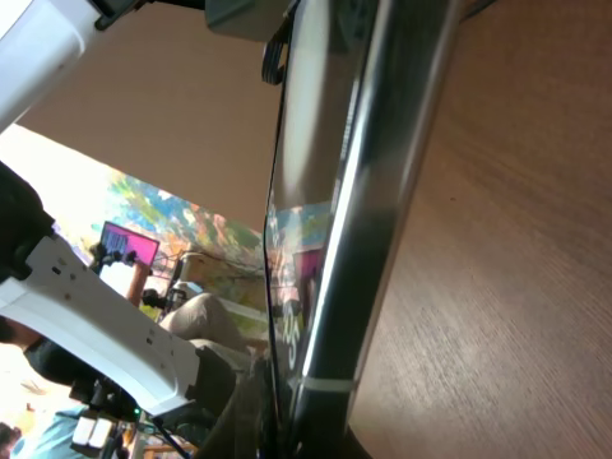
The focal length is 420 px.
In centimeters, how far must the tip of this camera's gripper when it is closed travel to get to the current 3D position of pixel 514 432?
23.1

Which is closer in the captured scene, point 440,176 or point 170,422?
point 170,422

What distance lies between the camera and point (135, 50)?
790 mm

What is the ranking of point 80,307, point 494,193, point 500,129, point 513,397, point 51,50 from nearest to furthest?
point 51,50
point 513,397
point 80,307
point 494,193
point 500,129

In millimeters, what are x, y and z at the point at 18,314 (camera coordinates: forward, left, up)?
(319, 228, -67)

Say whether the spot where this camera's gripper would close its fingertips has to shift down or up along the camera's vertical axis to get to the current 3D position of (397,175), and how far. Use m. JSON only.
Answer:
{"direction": "up", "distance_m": 0.041}

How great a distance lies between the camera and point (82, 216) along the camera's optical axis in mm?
2339

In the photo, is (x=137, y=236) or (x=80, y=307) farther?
(x=137, y=236)

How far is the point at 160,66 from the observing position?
80.7 centimetres

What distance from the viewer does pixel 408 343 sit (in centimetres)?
38.3

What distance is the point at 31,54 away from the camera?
210 millimetres

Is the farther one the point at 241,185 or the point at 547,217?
the point at 241,185

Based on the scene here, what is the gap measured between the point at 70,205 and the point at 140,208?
38.9cm

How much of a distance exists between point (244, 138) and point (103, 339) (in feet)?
2.026

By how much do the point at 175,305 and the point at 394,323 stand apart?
1927mm

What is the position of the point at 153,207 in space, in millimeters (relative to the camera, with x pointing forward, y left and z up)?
(2366, 883, 130)

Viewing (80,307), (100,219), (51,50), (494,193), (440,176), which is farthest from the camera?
(100,219)

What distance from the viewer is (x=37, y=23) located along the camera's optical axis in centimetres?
20.1

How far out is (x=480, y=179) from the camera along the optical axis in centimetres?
38.3

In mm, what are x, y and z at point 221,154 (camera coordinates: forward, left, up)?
(903, 186, 164)

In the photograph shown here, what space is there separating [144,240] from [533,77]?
7.715 ft

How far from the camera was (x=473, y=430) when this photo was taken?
287mm

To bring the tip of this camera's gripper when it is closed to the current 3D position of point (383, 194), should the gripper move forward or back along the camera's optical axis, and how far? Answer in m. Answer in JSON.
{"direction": "back", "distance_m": 0.042}

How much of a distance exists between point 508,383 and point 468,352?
42 mm

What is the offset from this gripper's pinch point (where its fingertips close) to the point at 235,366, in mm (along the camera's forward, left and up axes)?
(395, 81, -128)

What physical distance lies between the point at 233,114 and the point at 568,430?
0.785m

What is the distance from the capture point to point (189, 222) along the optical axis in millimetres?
2431
